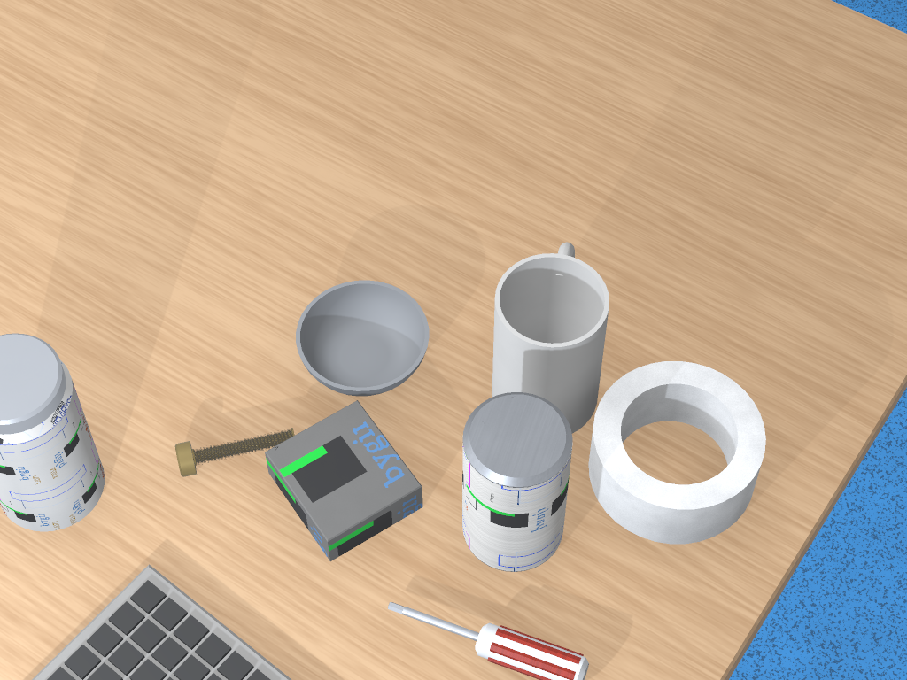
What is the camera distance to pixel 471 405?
1.19 m

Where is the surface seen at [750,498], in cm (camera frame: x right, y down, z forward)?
(19.7, 10.5, 114.2)

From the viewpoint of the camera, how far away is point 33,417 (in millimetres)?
1025

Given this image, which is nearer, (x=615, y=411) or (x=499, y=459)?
(x=499, y=459)

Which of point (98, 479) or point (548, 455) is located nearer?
point (548, 455)

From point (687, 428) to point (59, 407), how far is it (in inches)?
16.54

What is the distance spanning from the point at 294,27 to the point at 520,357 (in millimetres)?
424

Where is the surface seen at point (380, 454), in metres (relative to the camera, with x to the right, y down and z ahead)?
(-0.048, 0.075, 1.133)

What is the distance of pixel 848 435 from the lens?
3.852 feet

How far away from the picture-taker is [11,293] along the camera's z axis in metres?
1.24

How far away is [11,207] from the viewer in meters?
1.28

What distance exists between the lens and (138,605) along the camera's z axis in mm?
1089

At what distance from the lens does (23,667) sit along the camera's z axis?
1084 millimetres

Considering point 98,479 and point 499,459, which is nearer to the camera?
point 499,459

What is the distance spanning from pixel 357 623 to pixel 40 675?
0.651ft

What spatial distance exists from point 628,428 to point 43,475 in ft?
1.26

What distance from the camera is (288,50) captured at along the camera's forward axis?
1.37 m
